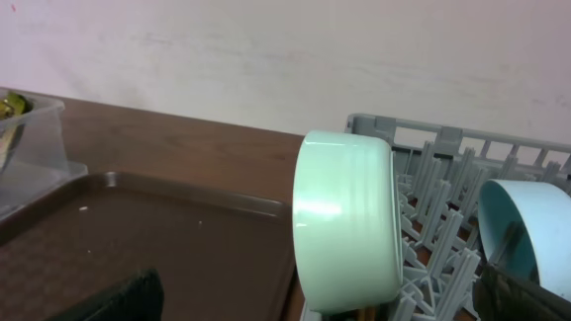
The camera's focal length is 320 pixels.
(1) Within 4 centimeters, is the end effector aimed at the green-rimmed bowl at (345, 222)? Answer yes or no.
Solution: Yes
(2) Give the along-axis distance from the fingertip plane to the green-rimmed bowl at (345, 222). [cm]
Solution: 5.4
